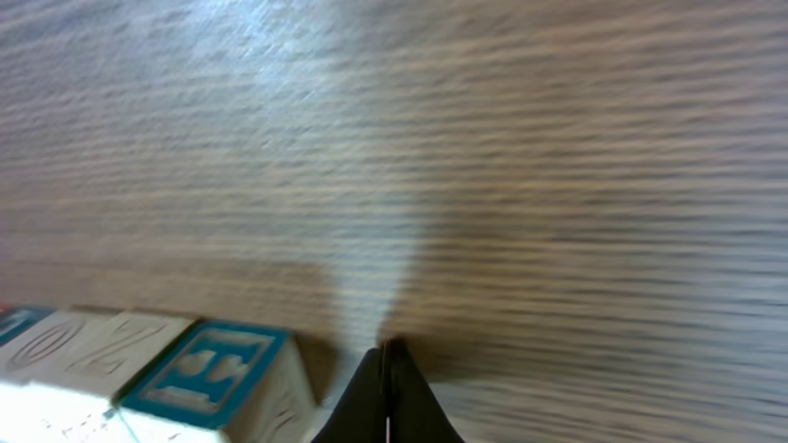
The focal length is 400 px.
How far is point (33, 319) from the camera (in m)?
0.130
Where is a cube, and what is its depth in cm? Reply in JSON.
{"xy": [223, 393], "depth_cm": 8.6}
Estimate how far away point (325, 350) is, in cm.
10.1
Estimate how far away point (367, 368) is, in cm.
8.0
